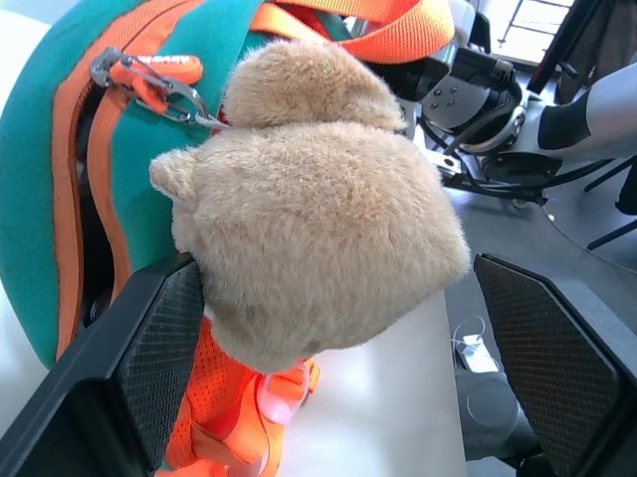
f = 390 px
Input: Report the depth value at the point at (539, 133). Roughly is fine.
Output: About 0.32 m
Input: Report the depth value at the metal carabiner seen at (158, 84). Roughly is fine.
Output: About 0.11 m
Input: Report the depth value at the point at (262, 268). Roughly is fine.
Output: About 0.09 m
Input: Report the depth value at the point at (71, 100). Roughly is fine.
Output: About 0.11 m
Input: Report the depth value at the point at (170, 319). Roughly is fine.
Output: About 0.08 m
Input: Report the depth value at the point at (126, 196). Roughly is fine.
Output: About 0.11 m
